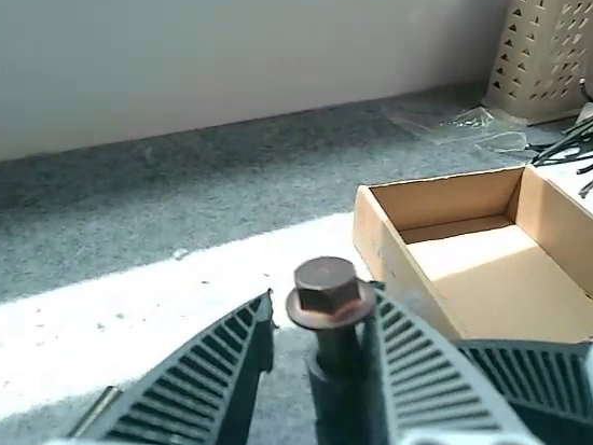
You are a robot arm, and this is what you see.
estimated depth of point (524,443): 75 millimeters.
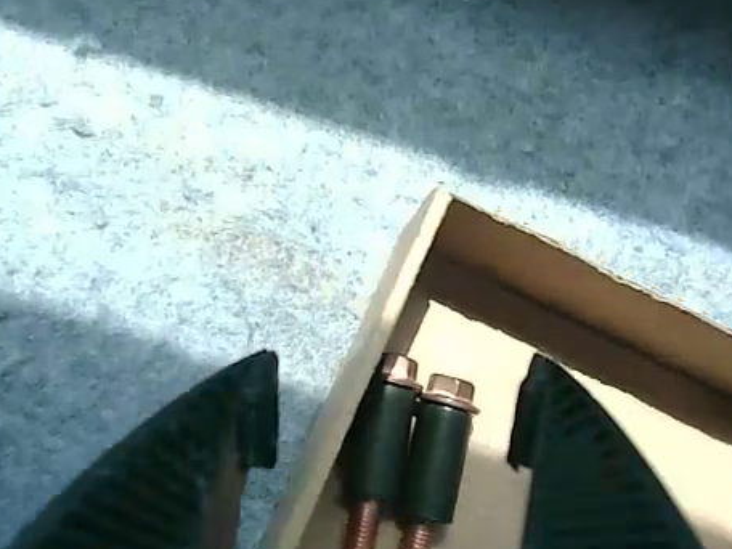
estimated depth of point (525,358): 258 millimeters.
